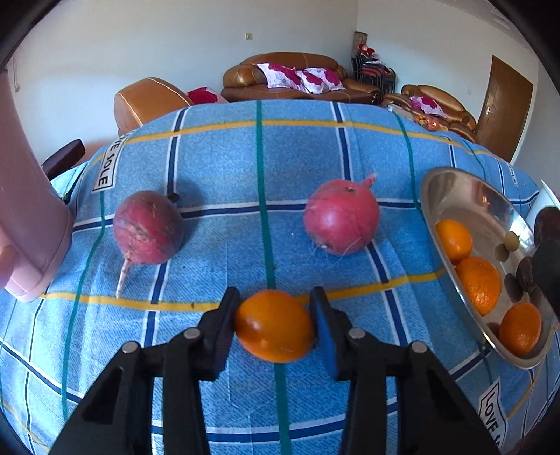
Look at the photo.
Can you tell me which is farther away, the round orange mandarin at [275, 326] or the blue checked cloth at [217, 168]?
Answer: The blue checked cloth
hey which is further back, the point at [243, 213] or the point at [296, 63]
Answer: The point at [296, 63]
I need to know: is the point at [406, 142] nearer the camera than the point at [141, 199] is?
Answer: No
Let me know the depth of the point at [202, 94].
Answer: Approximately 54 inches
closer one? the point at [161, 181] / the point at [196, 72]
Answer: The point at [161, 181]
